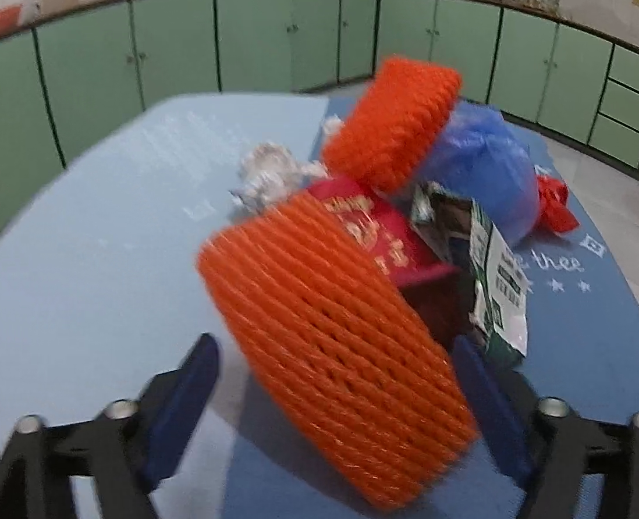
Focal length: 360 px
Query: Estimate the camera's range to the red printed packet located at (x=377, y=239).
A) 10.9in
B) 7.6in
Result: B
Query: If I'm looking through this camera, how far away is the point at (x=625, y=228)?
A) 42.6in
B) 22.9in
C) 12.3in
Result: A
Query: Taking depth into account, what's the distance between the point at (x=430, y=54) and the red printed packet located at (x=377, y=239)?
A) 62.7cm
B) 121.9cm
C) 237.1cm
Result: C
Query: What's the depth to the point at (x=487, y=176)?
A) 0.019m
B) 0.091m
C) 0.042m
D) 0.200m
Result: D
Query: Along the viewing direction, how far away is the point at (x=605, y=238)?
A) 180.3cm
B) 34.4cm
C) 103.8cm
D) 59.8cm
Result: C
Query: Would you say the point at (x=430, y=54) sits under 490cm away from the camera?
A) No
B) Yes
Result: B
